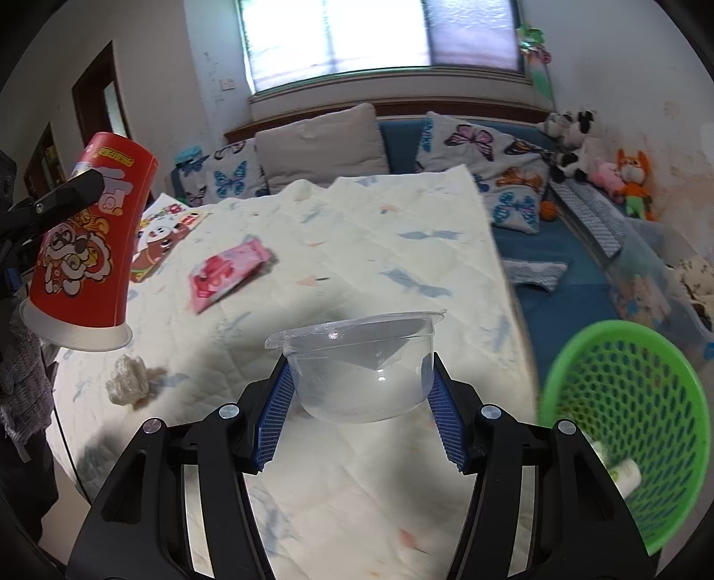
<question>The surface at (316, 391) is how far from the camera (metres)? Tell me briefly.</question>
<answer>I'd say 0.092 m.</answer>
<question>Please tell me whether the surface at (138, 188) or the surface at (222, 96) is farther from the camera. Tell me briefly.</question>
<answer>The farther one is the surface at (222, 96).</answer>
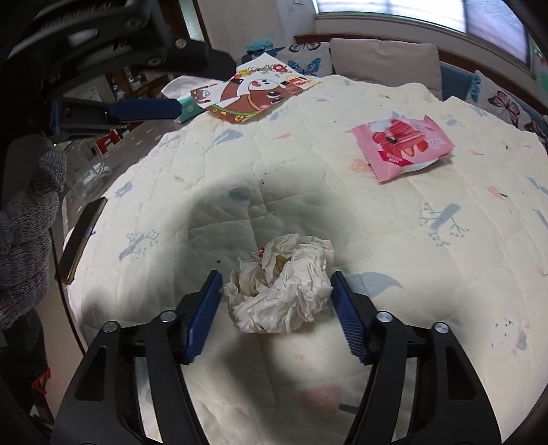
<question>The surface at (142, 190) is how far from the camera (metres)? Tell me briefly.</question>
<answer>I'd say 0.266 m.</answer>
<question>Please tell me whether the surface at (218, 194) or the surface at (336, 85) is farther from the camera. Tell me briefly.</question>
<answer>The farther one is the surface at (336, 85).</answer>
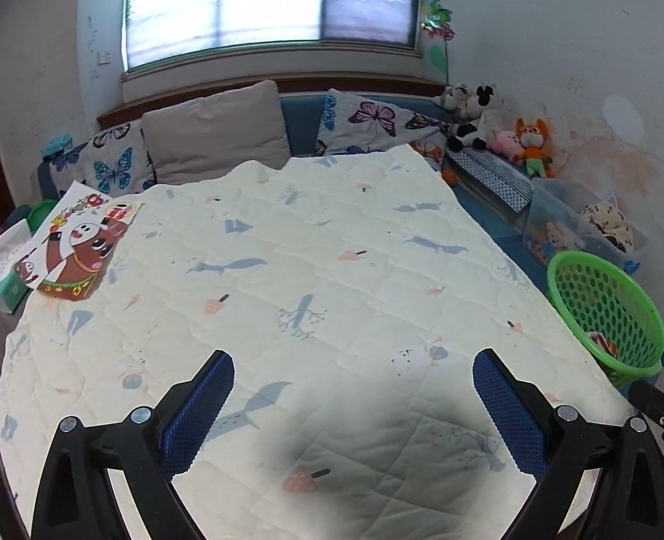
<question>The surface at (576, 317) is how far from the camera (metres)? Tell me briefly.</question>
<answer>I'd say 0.448 m.</answer>
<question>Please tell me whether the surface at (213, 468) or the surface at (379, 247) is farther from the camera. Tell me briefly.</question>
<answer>The farther one is the surface at (379, 247).</answer>
